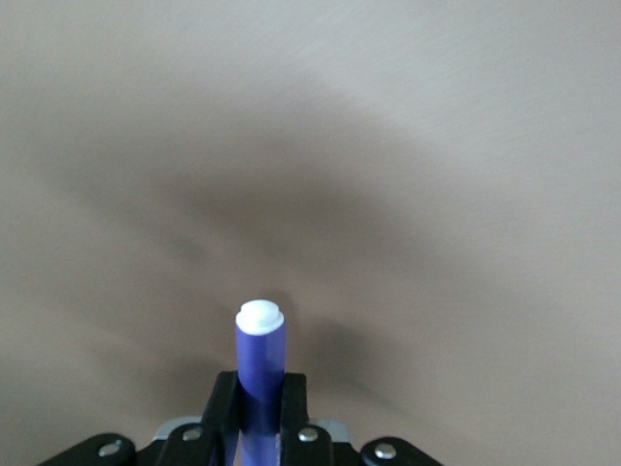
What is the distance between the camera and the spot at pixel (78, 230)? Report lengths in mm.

171 millimeters

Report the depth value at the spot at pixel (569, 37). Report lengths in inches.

6.0 inches

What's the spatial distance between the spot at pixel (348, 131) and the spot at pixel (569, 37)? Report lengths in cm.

7.8 centimeters

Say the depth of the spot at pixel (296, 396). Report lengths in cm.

14.3 centimeters

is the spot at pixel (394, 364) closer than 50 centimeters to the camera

yes

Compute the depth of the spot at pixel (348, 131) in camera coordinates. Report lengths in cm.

16.1 centimeters

